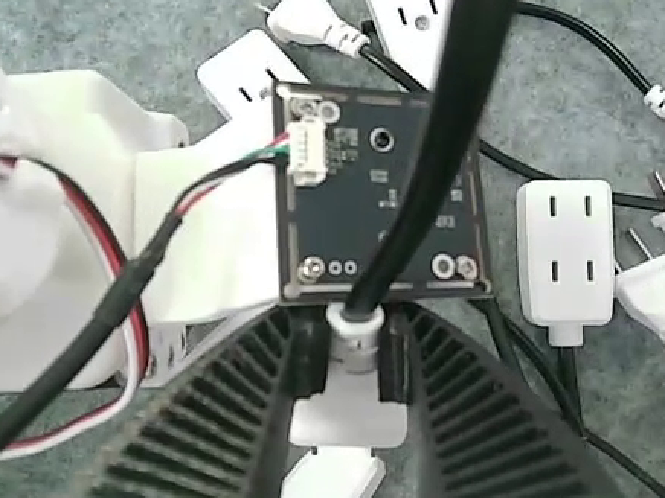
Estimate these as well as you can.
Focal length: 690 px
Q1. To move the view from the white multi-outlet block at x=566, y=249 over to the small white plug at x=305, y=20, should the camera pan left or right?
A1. left

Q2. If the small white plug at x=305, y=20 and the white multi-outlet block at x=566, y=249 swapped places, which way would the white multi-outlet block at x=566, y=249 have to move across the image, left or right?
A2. left

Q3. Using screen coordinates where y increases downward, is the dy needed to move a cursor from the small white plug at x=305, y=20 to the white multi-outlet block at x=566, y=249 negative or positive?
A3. positive

